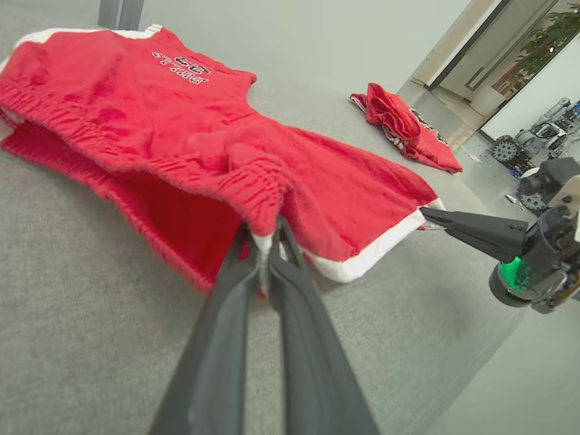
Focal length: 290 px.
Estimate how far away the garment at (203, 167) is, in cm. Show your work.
Physical span ≈ 27.9 cm
Opposite edges: (14, 50), (368, 269)
Apparent span = sqrt((368 - 14)^2 + (269 - 50)^2) = 416 px
Distance from the camera = focal length * physical span / apparent span = 290 * 27.9 / 416 = 19.4 cm
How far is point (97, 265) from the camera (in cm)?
15.0
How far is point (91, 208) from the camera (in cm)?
16.7
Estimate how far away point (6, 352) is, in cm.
11.4
